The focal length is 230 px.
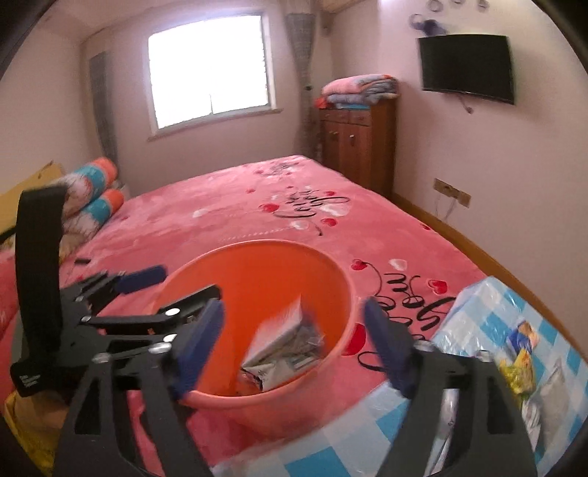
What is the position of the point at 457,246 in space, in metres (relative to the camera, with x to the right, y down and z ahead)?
(1.195, 0.025, 1.363)

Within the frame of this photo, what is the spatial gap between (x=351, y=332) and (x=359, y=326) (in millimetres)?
302

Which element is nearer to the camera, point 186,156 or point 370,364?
point 370,364

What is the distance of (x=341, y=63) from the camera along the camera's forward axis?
6.268ft

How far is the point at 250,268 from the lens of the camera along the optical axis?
11.90 inches

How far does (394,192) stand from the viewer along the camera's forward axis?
195.2 centimetres

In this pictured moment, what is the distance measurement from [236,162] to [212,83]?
3.351 ft

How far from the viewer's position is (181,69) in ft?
5.622

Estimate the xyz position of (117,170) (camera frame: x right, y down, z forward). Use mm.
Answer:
(-2025, -829, 1876)

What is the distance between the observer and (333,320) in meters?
0.242

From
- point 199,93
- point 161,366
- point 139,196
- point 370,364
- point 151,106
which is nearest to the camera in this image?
point 161,366

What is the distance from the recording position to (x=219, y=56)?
178.4 cm

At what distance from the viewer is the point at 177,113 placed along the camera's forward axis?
6.501 feet

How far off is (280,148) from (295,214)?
197.5 centimetres

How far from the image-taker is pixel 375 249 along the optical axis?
62.0 centimetres

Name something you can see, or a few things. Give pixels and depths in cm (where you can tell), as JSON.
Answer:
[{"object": "blue checked cloth", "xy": [474, 323], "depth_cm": 26.2}, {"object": "yellow snack packet", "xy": [518, 367]}, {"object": "wooden cabinet", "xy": [360, 143], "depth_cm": 176.6}]

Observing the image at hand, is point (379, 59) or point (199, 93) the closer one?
point (379, 59)

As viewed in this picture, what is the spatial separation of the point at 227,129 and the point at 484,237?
8.539 feet
